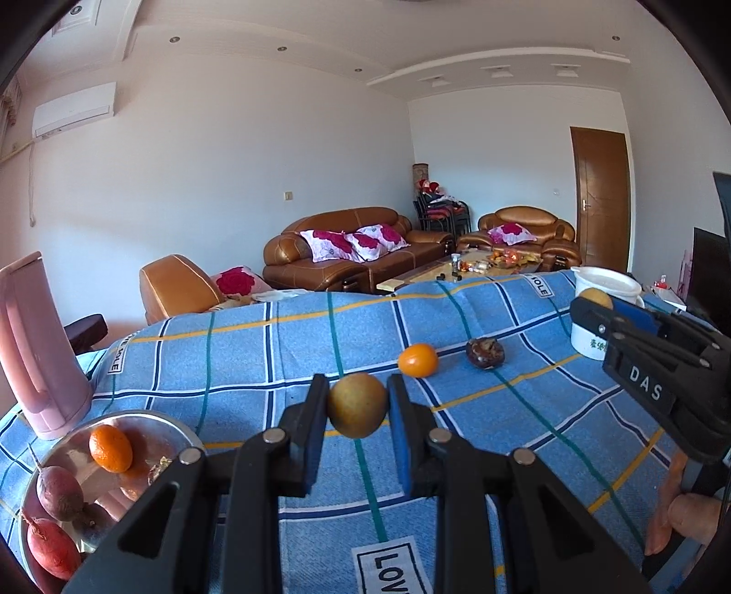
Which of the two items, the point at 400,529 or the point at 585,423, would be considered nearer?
the point at 400,529

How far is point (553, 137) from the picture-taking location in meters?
2.584

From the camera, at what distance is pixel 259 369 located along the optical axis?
29.6 cm

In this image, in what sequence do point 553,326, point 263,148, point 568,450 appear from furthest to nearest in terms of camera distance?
point 263,148, point 553,326, point 568,450

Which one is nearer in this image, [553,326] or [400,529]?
[400,529]

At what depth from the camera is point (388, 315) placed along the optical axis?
0.321 metres

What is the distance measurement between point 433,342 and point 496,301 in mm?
111

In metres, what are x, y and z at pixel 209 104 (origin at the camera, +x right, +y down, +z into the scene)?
(-1.359, -1.899, 1.754)

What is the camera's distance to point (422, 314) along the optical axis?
324mm

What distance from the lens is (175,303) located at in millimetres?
986

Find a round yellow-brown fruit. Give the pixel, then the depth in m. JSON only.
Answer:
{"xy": [357, 405], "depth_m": 0.103}

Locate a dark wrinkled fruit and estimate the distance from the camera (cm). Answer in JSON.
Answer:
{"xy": [485, 353], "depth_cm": 27.0}

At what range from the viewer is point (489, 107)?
2.982m

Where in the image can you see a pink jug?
(37, 347)

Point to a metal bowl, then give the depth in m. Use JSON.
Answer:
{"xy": [169, 427], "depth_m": 0.181}

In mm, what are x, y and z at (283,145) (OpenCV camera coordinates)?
(-771, -1722, 2450)

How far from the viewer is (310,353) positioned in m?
0.304

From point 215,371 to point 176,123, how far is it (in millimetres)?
2562

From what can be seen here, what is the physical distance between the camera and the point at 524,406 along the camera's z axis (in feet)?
0.695

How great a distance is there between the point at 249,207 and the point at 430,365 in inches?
101.01

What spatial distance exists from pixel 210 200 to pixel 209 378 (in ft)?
7.707
